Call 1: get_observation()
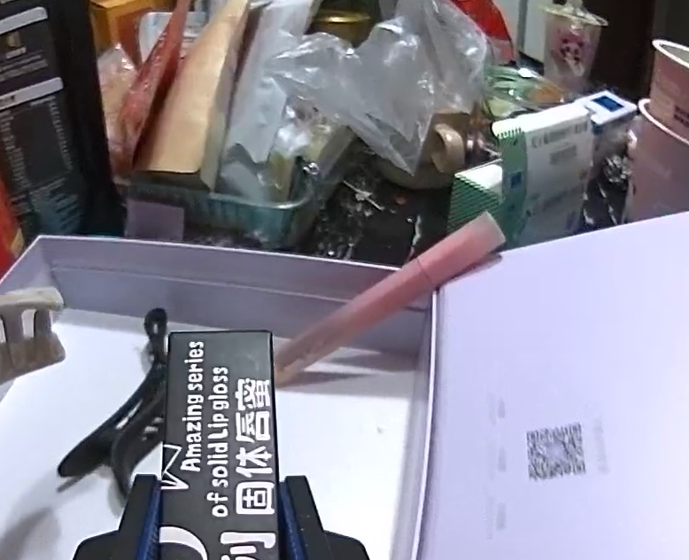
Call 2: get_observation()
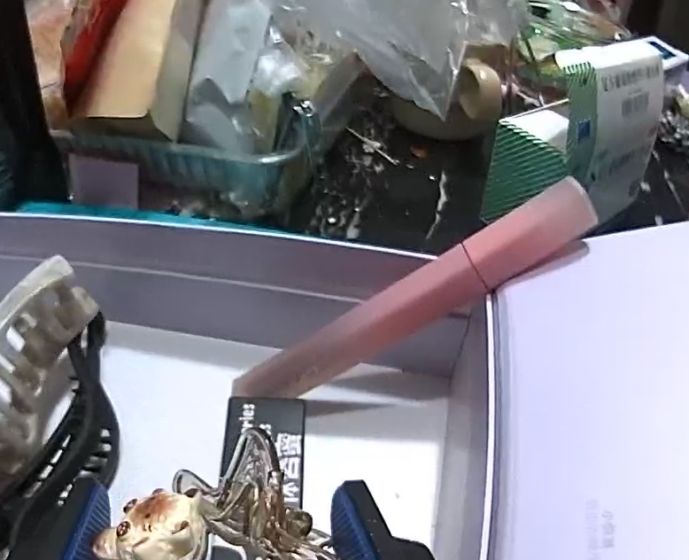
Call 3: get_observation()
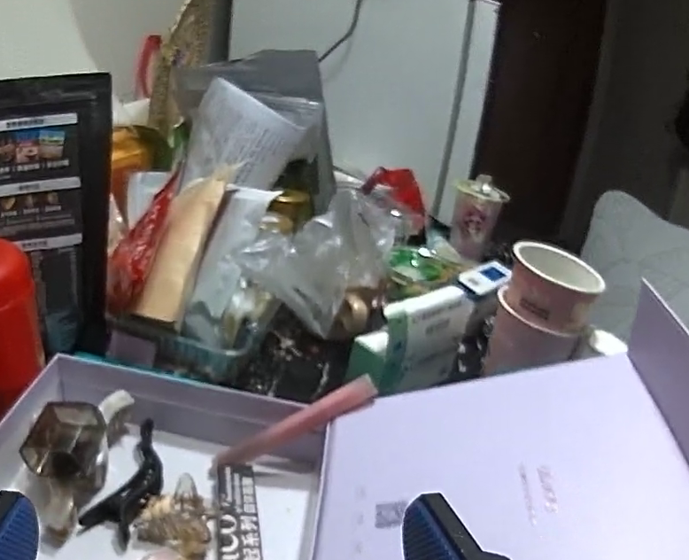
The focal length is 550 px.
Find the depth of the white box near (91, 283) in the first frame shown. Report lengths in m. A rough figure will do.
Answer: It's roughly 0.29 m from the lens.
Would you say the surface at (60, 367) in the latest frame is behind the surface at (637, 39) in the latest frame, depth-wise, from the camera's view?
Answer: No
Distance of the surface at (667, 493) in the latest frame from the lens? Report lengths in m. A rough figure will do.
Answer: 0.24 m.
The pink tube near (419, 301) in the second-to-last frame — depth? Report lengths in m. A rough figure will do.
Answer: Somewhere near 0.16 m.
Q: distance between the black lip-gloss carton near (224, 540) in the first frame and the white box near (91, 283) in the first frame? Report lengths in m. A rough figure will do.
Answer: It comes to 0.24 m.
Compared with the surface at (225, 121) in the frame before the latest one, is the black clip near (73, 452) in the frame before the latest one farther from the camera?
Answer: No
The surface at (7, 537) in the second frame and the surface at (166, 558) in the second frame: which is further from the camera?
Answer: That would be the surface at (7, 537) in the second frame.
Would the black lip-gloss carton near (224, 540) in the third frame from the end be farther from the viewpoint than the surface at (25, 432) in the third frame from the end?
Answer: No
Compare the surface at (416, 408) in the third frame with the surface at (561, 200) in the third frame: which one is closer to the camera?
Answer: The surface at (416, 408) in the third frame.
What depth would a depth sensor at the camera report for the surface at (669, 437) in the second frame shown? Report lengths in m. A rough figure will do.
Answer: Around 0.10 m.
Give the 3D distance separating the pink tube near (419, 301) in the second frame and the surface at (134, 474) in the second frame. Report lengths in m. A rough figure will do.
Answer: I get 0.11 m.
